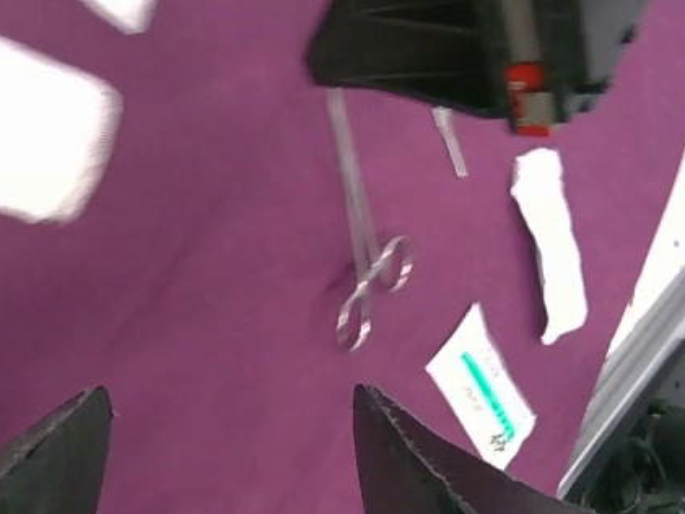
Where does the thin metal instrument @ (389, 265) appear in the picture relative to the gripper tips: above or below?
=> above
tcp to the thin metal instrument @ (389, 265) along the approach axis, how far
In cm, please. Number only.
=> 13.2
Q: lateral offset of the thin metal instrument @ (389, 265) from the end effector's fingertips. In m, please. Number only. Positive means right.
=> 0.068
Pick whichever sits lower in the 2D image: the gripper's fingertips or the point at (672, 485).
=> the point at (672, 485)
